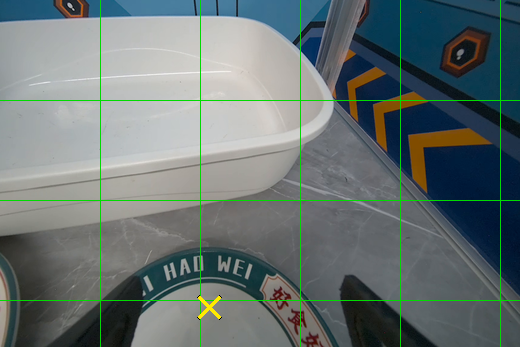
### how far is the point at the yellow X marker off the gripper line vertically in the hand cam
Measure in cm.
6.8 centimetres down relative to the gripper axis.

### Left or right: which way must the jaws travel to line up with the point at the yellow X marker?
Pretty sure it's left.

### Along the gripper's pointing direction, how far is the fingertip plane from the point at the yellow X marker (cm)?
About 3.1 centimetres along the axis.

